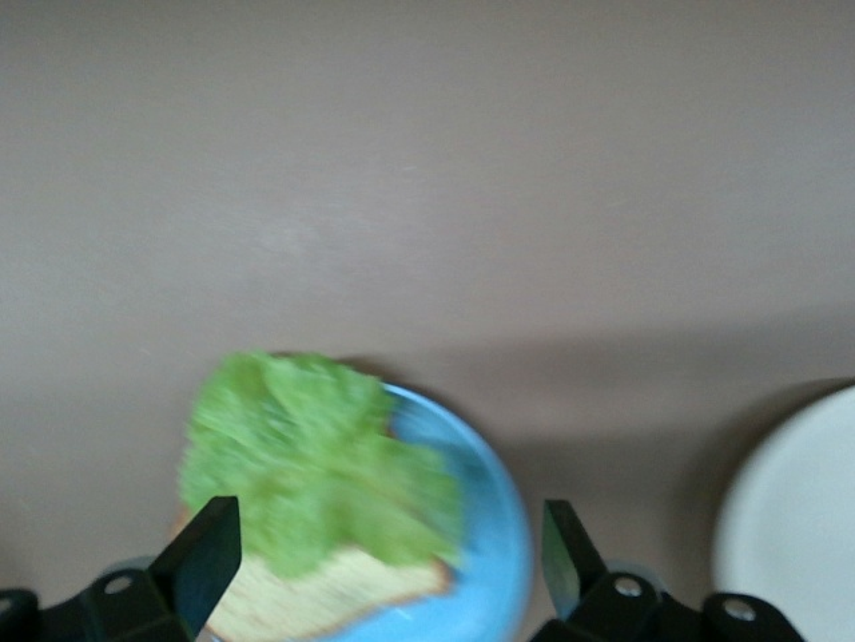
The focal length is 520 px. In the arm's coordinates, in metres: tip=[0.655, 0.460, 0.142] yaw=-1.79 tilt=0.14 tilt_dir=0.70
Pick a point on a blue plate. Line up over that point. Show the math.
Blue plate: pixel (482, 609)
Where the gripper would land: (435, 424)
Error right in the image: about 0.025 m
Error up in the image: about -0.108 m
Image right, in the arm's axes = (cos(yaw), sin(yaw)) = (cos(-1.79), sin(-1.79)) = (-0.217, -0.976)
Image up, in the arm's axes = (-sin(yaw), cos(yaw)) = (0.976, -0.217)
Move = error right * image right + error up * image up = 0.025 * (-0.217, -0.976) + (-0.108) * (0.976, -0.217) = (-0.111, -0.001) m
Goal = tip + move = (0.655, 0.460) + (-0.111, -0.001) = (0.544, 0.459) m
Length of the move = sqrt((-0.111)^2 + (-0.001)^2) = 0.111 m
Lined up already (within 0.02 m)? 0.111 >= 0.02, so no
